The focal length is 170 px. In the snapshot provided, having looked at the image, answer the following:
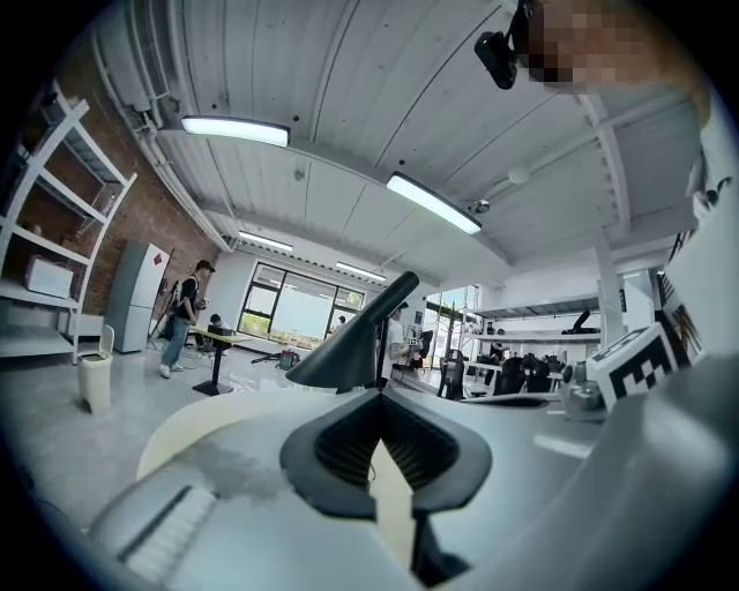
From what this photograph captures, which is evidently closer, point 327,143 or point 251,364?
point 327,143

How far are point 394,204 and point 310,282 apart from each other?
3.10 metres

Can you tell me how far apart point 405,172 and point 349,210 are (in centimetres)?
103.3

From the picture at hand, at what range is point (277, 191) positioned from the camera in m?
2.09

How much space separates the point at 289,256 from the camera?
4238 mm

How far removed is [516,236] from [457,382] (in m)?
2.10

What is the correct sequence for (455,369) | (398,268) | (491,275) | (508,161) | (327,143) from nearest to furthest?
(508,161), (327,143), (455,369), (491,275), (398,268)

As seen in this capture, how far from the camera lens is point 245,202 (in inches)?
92.88

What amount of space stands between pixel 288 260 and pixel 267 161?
2.88 meters

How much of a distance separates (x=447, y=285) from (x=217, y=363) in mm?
4182

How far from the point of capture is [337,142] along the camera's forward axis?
132.6 cm

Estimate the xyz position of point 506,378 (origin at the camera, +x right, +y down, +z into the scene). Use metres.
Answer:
(1.160, 0.702, 1.225)

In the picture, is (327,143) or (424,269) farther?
(424,269)

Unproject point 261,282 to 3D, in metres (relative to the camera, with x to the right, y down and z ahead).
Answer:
(-2.844, -0.398, 3.986)

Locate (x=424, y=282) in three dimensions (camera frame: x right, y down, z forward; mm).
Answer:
(1139, -349, 3793)

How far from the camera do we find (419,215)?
7.032 ft

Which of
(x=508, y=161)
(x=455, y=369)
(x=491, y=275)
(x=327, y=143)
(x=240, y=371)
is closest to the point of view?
(x=508, y=161)

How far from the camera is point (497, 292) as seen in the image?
211.21 inches

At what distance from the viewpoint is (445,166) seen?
1.38m

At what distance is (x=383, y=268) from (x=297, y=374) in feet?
11.27

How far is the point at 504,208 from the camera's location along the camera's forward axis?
62.95 inches

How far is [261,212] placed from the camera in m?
2.63

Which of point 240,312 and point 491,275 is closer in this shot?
point 491,275
